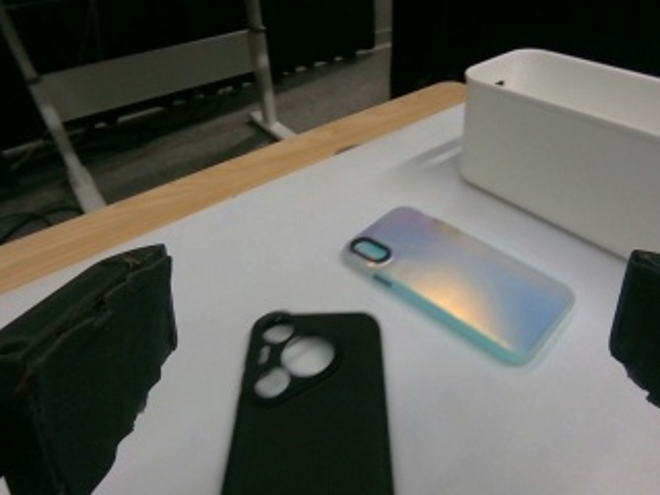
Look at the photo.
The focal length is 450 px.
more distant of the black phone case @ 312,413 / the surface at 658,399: the black phone case @ 312,413
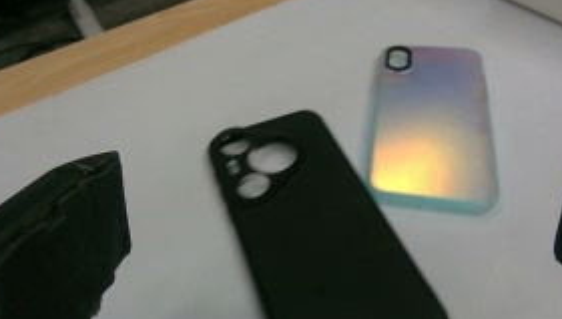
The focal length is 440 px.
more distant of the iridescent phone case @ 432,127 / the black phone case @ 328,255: the iridescent phone case
